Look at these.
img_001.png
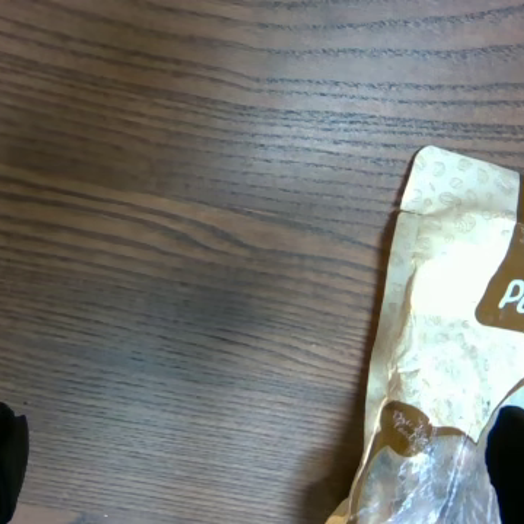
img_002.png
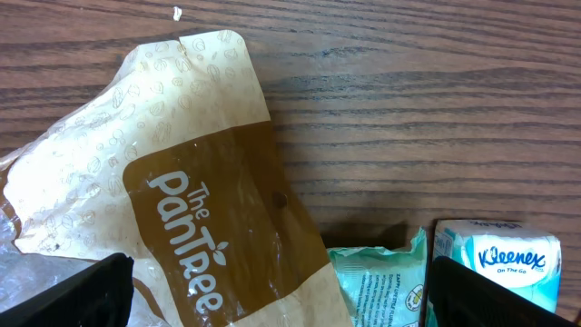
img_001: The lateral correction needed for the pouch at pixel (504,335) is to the right.
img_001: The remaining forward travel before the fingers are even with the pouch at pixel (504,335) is 0.09 meters.
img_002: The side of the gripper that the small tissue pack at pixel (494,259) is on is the right.
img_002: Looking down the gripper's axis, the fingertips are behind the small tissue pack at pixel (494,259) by 0.03 meters.
